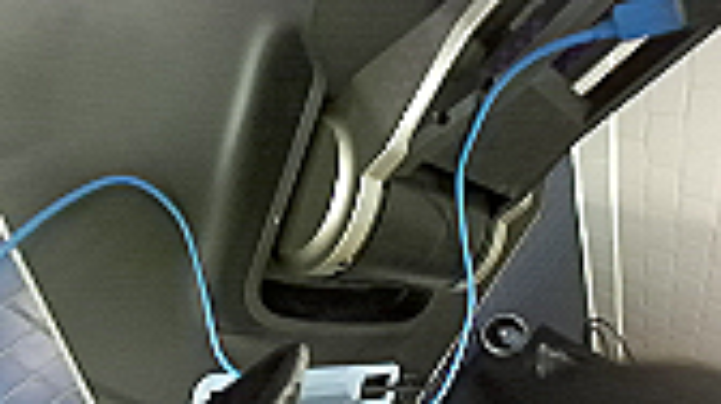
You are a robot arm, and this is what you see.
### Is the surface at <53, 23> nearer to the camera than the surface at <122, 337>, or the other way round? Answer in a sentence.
Between the surface at <122, 337> and the surface at <53, 23>, the lens is nearest to the surface at <53, 23>.

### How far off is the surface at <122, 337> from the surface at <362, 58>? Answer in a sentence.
As the crow flies, the surface at <362, 58> to the surface at <122, 337> is 12.4 inches.

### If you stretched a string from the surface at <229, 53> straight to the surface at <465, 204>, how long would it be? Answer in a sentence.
The actual distance between the surface at <229, 53> and the surface at <465, 204> is close to 8.1 inches.

